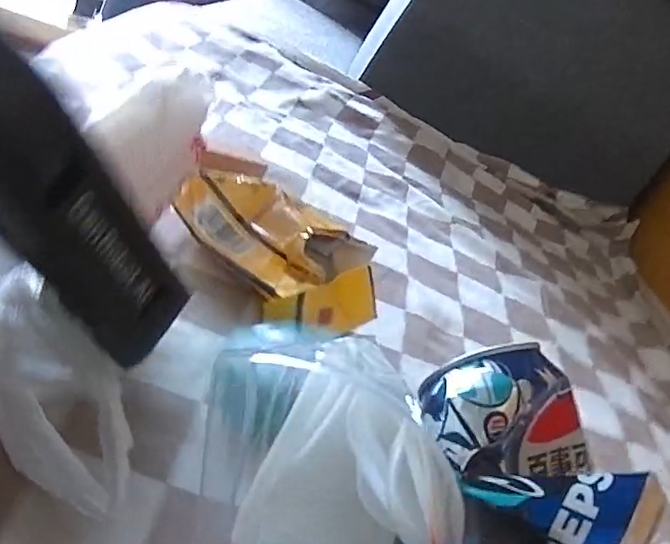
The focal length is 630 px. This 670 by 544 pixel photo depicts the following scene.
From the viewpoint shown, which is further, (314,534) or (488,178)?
(488,178)

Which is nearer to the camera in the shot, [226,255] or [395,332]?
[226,255]

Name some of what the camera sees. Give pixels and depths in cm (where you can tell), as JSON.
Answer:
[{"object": "Pepsi can", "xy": [531, 452], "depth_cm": 22.0}, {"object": "clear plastic bag", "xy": [336, 486]}]

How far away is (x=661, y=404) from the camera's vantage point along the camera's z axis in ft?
1.37

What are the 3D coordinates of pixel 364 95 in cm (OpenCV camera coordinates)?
(2.6, -18.9, 65.7)

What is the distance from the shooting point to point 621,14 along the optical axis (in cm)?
60.0

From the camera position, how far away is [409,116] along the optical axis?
2.203 ft

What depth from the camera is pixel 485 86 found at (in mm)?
656

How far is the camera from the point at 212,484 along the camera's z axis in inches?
7.39

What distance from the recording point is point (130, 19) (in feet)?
1.75

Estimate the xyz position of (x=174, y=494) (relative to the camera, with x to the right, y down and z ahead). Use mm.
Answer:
(-50, 64, 177)

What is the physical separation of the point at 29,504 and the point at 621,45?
0.69 meters

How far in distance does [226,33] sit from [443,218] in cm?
31.1

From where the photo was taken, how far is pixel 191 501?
0.586 feet

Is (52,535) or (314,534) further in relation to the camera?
(52,535)

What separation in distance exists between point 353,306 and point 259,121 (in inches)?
9.95

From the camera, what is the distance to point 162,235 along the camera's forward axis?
0.29 meters

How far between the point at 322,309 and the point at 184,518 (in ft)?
0.39
